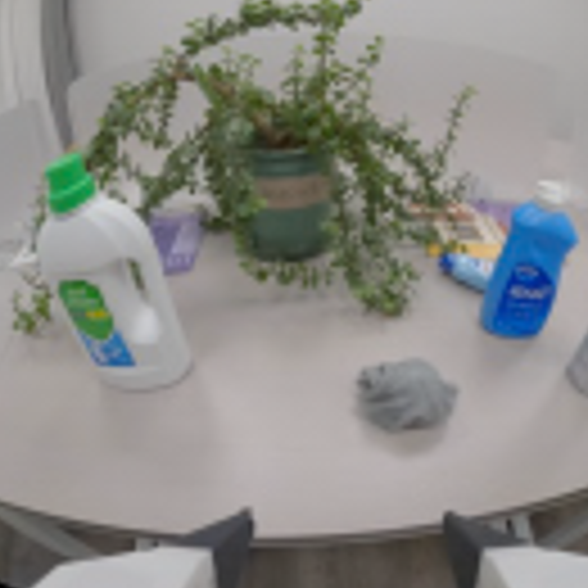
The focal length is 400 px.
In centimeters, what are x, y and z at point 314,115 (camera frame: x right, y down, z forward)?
(1.9, -20.9, 42.8)

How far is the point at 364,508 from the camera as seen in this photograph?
293 mm

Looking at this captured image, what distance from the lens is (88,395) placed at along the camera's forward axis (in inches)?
16.03

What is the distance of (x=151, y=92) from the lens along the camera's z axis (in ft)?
1.41

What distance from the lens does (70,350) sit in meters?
0.47

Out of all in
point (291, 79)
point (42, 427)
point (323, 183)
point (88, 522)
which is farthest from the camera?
point (323, 183)

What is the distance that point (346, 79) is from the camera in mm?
483

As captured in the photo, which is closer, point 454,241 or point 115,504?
point 115,504

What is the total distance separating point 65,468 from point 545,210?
56.0 centimetres

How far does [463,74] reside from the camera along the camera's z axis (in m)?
0.55

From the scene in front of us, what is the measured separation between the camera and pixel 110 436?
1.194 feet

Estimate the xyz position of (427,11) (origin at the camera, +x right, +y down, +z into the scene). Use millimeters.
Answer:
(609, -1476, 1532)

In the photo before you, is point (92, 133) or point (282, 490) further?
point (92, 133)

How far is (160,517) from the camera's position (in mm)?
296

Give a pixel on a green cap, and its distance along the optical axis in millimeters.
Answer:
[70, 183], 270 millimeters

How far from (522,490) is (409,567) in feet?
2.49

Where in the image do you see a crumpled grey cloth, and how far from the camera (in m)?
[404, 395], 0.325 m

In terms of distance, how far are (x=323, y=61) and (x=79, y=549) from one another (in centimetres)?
80.4

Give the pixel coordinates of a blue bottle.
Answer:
(531,264)

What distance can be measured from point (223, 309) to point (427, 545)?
862mm

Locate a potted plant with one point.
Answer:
[287, 169]

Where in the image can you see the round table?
(264, 450)
